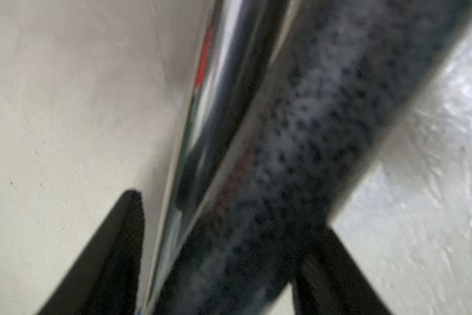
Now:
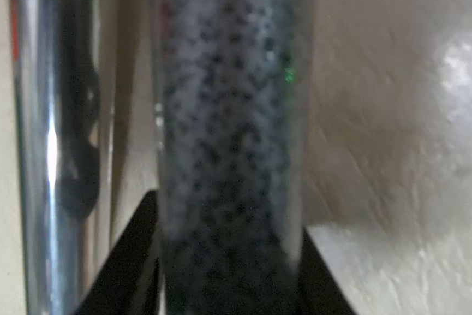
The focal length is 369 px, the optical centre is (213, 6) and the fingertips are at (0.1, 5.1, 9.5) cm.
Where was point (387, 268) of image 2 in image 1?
[440, 239]
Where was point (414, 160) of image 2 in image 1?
[466, 137]
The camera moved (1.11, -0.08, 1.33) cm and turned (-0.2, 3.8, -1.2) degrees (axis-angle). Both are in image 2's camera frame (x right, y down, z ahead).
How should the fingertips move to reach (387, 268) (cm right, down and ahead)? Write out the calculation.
Same point in image 1: (440, 239)
Lens distortion: small
Corrected for the turn = (440, 239) rotated by (0.2, -3.8, 1.2) degrees = (402, 233)
Parallax in y = 233 − 268 = -35 px
Pixels from centre = 233 − 6 = 227 px
Depth = (focal length × move down − pixels from centre × move ahead) / parallax = (369 × (-0.08) − 227 × 1.33) / (-35) = (-29.52 − 301.91) / (-35) = -331.43 / (-35) = 9.5 cm
Right of the camera ≈ 4.5 cm
Down from the camera ≈ 6.3 cm
Offset = (right, down, depth) − fingertips = (4.5, 6.3, 9.5) − (0.1, 5.1, 9.5) = (4.4, 1.2, 0.0) cm
Between the fingers? maybe
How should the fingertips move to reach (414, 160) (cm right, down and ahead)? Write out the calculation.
Same point in image 1: (466, 137)
Lens distortion: small
Corrected for the turn = (466, 137) rotated by (0.2, -3.8, 1.2) degrees = (429, 135)
Parallax in y = 135 − 160 = -25 px
Pixels from centre = 135 − 6 = 129 px
Depth = (focal length × move down − pixels from centre × move ahead) / parallax = (369 × (-0.08) − 129 × 1.33) / (-25) = (-29.52 − 171.57) / (-25) = -201.09 / (-25) = 8.0 cm
Right of the camera ≈ 4.4 cm
Down from the camera ≈ 3.1 cm
Offset = (right, down, depth) − fingertips = (4.4, 3.1, 8.0) − (0.1, 5.1, 9.5) = (4.3, -2.0, -1.5) cm
Between the fingers? no
